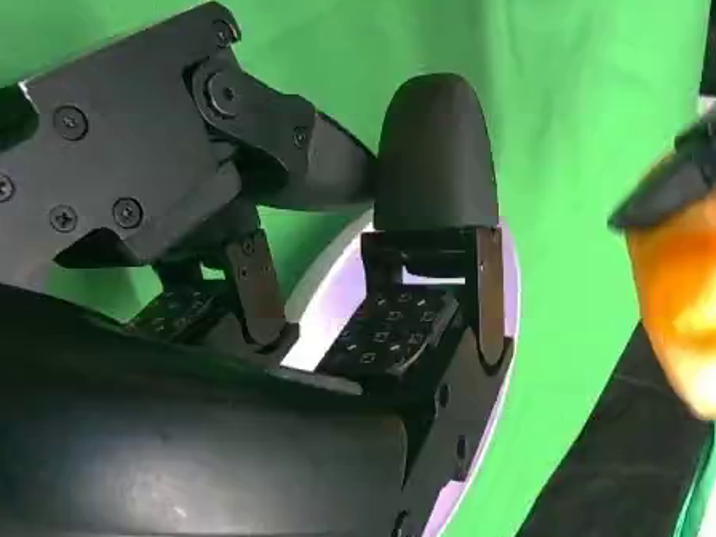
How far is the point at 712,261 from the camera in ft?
0.592

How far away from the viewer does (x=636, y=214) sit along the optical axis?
19.6 centimetres

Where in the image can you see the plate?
(438, 504)

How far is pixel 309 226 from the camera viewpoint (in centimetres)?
23.7

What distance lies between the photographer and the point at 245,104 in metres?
0.107

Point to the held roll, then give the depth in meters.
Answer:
(712,285), 0.180 meters

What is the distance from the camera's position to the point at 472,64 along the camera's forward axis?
290mm

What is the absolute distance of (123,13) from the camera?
16.2 centimetres
